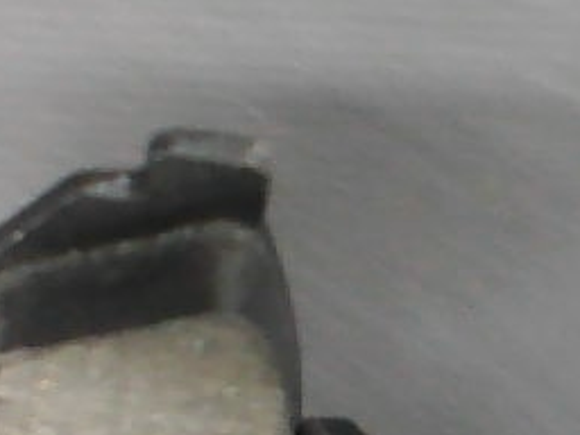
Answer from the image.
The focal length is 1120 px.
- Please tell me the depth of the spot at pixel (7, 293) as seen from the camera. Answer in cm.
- approximately 10.6 centimeters
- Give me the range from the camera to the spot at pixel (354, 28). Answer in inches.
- approximately 6.2 inches
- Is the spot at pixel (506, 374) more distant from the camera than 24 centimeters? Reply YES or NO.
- NO
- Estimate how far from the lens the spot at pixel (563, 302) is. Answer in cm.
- approximately 17.2 centimeters
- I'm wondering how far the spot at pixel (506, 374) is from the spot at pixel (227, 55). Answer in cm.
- approximately 6.3 centimeters
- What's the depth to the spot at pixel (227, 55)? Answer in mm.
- approximately 156 millimeters
